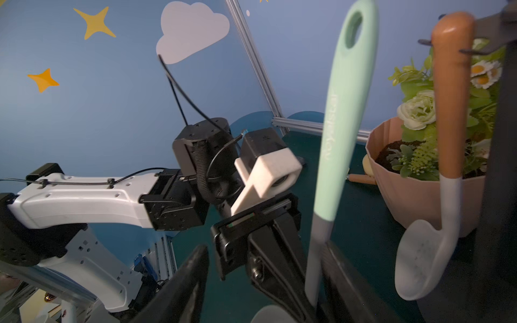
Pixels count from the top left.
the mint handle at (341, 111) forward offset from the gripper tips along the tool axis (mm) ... 8
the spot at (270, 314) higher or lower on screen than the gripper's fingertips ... lower
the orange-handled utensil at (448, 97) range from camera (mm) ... 141
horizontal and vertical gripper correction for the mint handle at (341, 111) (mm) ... right by 32, up by 69
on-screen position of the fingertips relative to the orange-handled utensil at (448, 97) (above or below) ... below
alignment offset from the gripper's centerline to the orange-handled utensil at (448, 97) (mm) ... right by 147, up by 59
